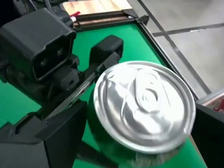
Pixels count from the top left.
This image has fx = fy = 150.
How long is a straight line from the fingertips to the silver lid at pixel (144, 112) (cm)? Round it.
4

